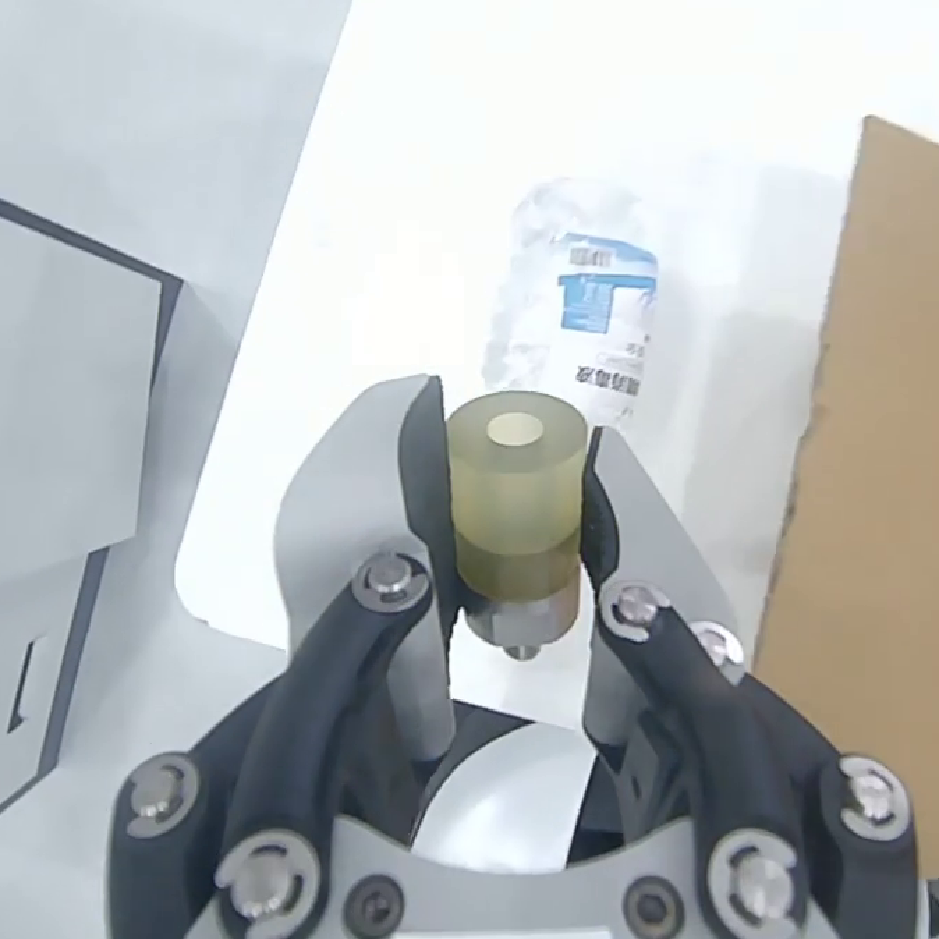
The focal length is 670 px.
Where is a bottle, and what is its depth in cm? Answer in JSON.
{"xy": [578, 293], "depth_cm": 31.7}
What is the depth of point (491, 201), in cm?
36.7
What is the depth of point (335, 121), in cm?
35.9
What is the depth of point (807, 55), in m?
0.377
